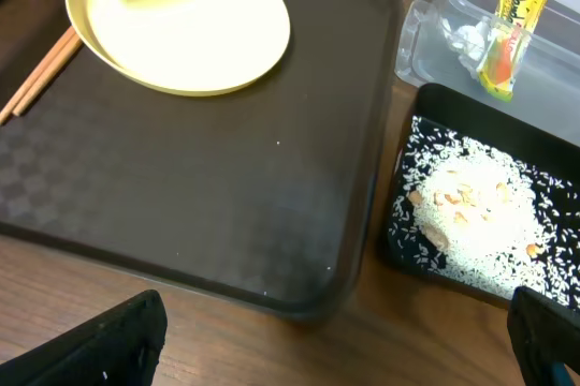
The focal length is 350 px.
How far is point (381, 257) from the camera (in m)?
0.293
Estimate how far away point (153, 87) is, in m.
0.296
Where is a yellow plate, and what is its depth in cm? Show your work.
Position in the image: (193, 47)
Opposite edges: (89, 48), (286, 48)
Apparent span = 286 − 89 = 197 px
Real span ≈ 16.9 cm
Depth = focal length × real span ÷ apparent span = 350 × 16.9 ÷ 197 = 30.0 cm
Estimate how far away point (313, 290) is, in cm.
26.6
